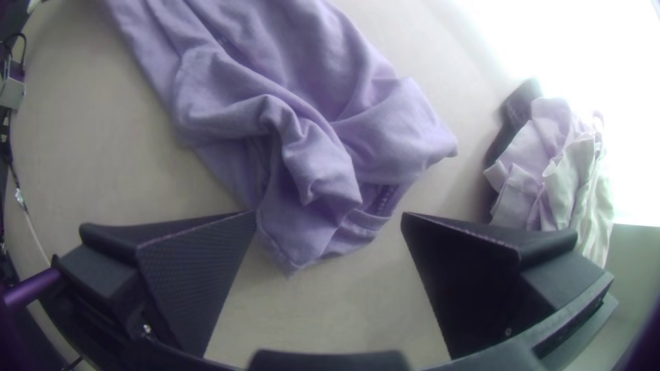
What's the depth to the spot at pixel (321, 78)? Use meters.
Approximately 0.188 m.
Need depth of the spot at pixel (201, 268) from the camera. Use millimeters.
62 mm or so.
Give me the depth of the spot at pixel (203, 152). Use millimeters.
It's 183 mm away.
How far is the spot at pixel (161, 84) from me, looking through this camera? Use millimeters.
It's 176 mm away.
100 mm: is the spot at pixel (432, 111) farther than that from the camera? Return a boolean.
True
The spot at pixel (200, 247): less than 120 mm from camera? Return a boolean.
True
